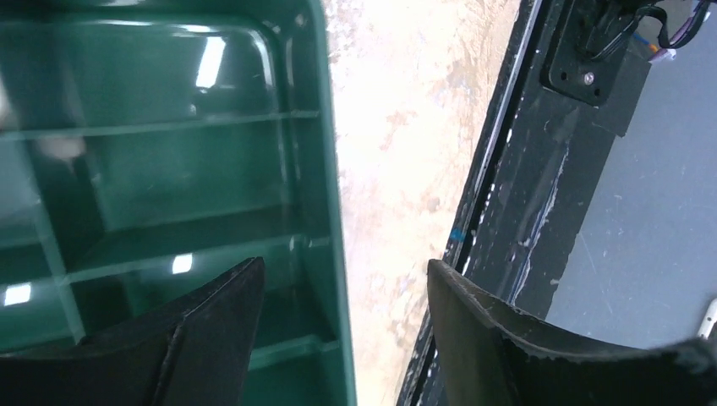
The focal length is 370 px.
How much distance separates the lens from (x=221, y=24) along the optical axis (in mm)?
207

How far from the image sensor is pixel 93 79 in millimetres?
193

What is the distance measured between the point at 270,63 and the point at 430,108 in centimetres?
11.6

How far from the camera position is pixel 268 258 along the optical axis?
0.249 m

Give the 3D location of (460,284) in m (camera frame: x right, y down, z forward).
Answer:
(0.029, 0.024, 0.110)

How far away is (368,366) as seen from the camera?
30.4 cm

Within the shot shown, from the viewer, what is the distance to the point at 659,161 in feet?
1.164

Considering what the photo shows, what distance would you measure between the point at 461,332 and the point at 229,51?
0.199 metres

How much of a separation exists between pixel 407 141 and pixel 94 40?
19.3 cm

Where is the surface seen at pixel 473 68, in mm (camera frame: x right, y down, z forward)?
(82, -101, 270)

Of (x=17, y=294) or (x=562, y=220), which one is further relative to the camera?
(x=562, y=220)

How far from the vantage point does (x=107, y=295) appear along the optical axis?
19.8 cm

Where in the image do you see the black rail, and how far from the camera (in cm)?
(524,212), 31.6 cm

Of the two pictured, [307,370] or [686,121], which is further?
[686,121]

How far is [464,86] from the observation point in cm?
27.1

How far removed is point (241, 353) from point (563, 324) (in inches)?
13.93

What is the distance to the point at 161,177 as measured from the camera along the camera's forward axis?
0.215 m

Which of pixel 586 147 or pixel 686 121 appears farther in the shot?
pixel 686 121
